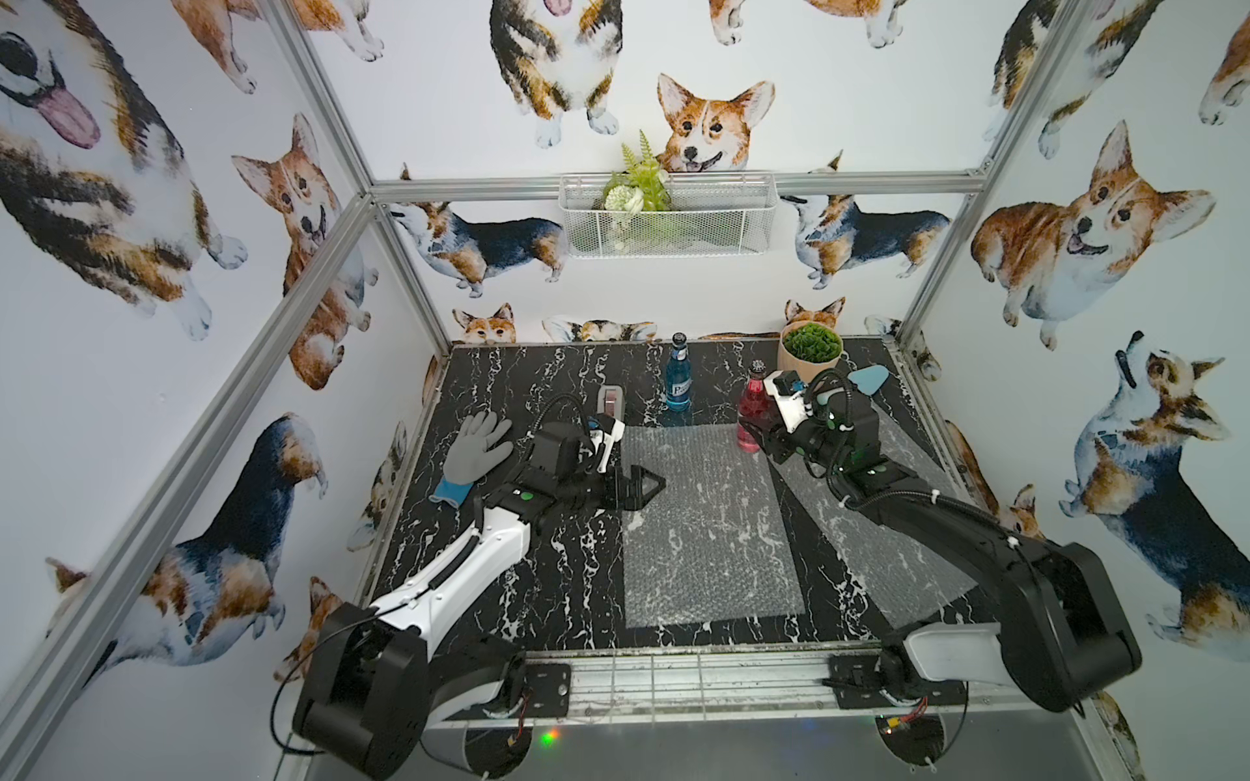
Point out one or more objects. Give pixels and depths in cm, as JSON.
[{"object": "grey work glove", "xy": [478, 447], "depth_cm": 103.1}, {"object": "blue wine bottle", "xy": [679, 369], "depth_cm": 100.8}, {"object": "artificial fern with flower", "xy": [637, 200], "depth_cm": 83.1}]
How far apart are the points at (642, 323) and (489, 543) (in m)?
0.80
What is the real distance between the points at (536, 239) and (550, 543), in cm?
63.6
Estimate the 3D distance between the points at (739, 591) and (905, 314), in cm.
82.0
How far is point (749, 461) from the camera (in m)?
1.01
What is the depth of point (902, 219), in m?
1.03
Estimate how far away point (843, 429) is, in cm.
64.5
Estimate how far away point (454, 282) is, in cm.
113.2
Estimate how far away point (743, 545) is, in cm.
90.4
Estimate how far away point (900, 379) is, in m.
1.17
